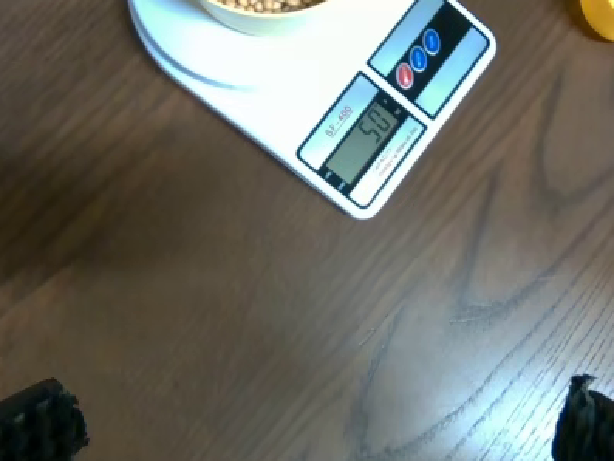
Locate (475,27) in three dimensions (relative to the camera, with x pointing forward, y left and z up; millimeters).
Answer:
(322, -109, 131)

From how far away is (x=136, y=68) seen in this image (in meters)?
0.33

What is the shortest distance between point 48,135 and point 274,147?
0.14m

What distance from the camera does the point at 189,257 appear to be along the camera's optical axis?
31.6 centimetres

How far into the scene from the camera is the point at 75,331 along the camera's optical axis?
30.8 cm

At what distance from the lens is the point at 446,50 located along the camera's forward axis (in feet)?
1.04

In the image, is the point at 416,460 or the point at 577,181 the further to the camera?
the point at 577,181

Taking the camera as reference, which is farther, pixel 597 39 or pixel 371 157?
pixel 597 39

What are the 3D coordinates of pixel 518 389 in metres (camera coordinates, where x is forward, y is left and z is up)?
(0.314, -0.136, -0.101)

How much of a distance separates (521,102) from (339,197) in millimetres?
145

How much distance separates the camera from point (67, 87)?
325 mm

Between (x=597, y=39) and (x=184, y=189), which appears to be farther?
(x=597, y=39)

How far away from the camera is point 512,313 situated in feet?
1.05

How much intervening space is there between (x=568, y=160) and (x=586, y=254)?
64mm

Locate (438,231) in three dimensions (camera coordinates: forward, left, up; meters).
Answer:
(0.324, -0.085, 0.000)

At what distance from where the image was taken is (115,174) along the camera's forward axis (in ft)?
1.05

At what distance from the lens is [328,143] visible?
30.6cm

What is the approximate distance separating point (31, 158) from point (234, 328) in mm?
165

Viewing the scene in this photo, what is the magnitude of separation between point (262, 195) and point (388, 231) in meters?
0.08

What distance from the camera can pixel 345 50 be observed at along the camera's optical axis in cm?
31.0

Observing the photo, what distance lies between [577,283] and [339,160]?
177 millimetres
